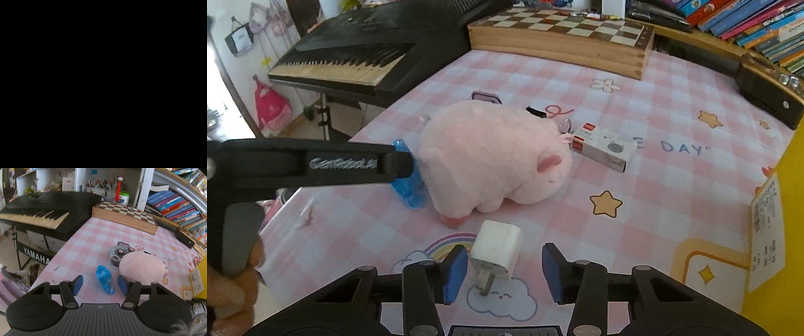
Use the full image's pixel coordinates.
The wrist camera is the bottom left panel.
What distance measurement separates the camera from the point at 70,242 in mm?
271

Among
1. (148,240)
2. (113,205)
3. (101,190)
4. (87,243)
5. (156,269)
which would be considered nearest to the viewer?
(156,269)

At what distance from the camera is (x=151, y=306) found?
0.173ft

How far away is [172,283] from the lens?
0.20 m

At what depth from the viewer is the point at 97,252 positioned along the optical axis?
25.3cm

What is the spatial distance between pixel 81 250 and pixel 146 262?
0.538 ft

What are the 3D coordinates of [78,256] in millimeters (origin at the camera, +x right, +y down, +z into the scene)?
(-53, 5, 239)

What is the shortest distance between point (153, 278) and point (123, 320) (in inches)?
5.25

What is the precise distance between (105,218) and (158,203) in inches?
14.10

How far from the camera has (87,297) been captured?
6.67 inches

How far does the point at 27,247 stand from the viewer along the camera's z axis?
0.72 metres

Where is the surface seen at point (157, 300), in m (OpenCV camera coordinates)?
(0.044, 0.036, 0.058)

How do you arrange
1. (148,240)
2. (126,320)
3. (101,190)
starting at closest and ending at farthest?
(126,320) → (148,240) → (101,190)

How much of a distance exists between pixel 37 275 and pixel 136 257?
95.4cm

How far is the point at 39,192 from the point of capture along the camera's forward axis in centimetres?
53.0

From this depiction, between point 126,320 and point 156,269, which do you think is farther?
point 156,269

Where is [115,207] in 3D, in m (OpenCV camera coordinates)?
(0.071, -0.208, 0.397)

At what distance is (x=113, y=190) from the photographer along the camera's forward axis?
0.56m

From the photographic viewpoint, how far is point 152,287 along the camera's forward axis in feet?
0.27

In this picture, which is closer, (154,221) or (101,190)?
(154,221)

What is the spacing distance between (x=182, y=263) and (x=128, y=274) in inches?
11.34

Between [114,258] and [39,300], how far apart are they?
17.3 cm

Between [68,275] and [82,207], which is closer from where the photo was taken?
[68,275]
